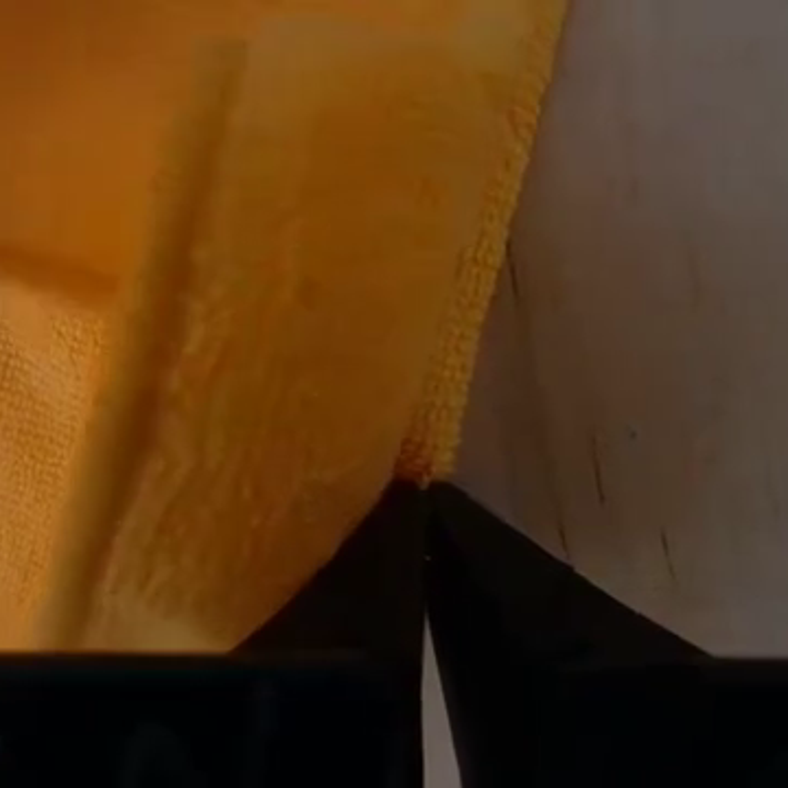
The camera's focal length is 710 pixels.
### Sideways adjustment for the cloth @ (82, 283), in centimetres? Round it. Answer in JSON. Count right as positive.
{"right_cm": -6}

